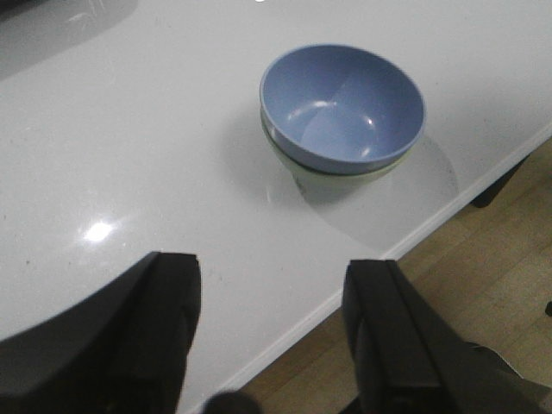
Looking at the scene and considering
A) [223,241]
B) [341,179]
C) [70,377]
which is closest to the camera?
[70,377]

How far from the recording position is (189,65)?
1.478 ft

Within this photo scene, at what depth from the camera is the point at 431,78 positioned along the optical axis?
436 mm

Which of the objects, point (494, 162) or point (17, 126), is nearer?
point (494, 162)

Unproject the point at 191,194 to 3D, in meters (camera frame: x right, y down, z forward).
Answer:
(-0.075, 0.006, 0.376)

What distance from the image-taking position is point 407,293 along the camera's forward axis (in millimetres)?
97

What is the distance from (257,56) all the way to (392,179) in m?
0.197

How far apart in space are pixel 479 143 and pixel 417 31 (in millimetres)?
153

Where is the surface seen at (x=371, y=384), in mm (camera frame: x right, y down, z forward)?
(19, 39, 85)

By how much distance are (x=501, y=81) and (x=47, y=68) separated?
47.0cm

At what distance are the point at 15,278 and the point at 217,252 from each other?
161 millimetres

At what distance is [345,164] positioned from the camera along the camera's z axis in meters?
0.299

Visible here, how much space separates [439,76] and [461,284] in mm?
764

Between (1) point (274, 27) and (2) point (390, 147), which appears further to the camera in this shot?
(1) point (274, 27)

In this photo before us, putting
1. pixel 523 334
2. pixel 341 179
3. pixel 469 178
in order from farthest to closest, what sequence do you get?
pixel 523 334
pixel 469 178
pixel 341 179

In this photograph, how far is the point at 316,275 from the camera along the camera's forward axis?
339 millimetres

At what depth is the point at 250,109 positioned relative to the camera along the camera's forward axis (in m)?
0.421

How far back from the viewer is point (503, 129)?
0.403 m

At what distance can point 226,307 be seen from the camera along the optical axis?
32.8 cm

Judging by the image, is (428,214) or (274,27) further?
(274,27)

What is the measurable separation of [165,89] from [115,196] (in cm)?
12.7

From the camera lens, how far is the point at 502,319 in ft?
3.314

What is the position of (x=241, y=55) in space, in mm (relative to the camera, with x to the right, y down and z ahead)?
(-38, -142, 456)
